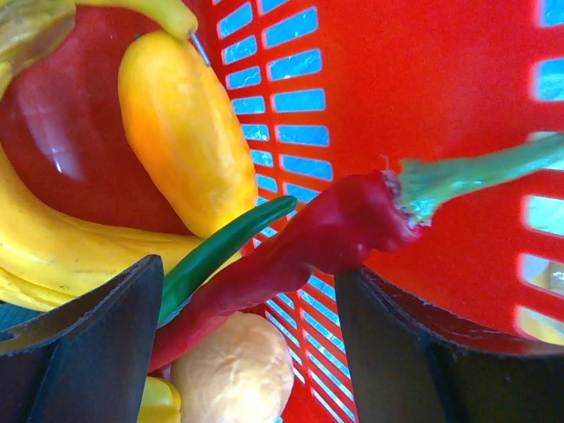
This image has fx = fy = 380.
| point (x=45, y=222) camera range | 15.9 centimetres |
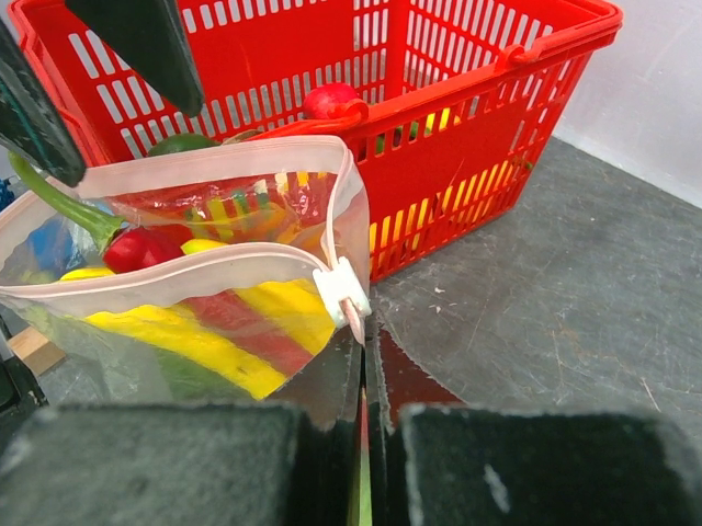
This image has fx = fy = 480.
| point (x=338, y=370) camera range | 9.4 centimetres |
